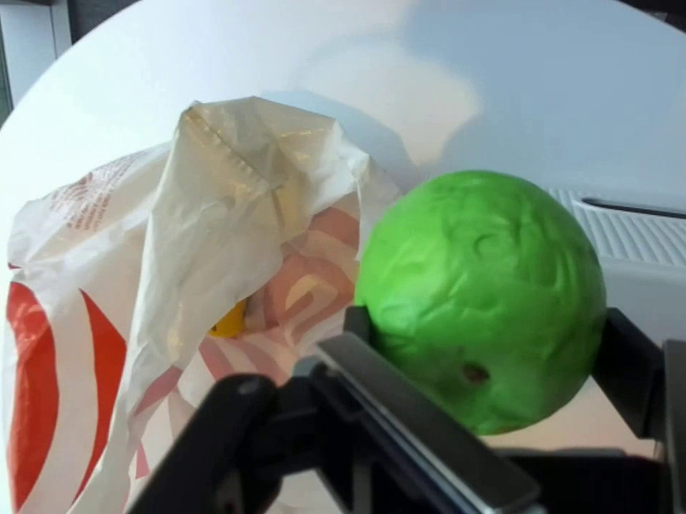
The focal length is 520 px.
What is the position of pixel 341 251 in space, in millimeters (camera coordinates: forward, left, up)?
(411, 1, 4)

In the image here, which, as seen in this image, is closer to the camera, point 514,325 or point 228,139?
point 514,325

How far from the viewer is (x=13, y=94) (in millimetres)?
1494

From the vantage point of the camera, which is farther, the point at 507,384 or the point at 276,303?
the point at 276,303

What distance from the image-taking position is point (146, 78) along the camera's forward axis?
462mm

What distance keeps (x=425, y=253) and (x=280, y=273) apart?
0.333 m

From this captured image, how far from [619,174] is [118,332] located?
0.350 m

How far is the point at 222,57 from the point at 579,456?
41.9cm

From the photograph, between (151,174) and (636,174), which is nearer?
(636,174)

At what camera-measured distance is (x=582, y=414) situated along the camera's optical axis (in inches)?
9.89

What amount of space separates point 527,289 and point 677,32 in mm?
294

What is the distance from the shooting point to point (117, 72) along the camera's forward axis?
470 millimetres

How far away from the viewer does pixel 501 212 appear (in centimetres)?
13.3

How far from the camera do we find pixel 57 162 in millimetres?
520

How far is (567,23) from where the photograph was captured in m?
0.336

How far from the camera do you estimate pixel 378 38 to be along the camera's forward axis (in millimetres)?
385

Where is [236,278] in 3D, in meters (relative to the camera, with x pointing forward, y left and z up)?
(0.357, 0.071, -0.014)

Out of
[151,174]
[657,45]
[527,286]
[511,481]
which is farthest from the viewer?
[151,174]

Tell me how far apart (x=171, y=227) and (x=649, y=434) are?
272 mm

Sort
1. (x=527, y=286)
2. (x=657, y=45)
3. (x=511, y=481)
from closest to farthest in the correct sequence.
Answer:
(x=511, y=481)
(x=527, y=286)
(x=657, y=45)

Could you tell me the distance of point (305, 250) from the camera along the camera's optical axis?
1.404 ft

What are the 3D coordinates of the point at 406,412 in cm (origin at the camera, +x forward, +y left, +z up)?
(9.4, -1.1, -2.8)
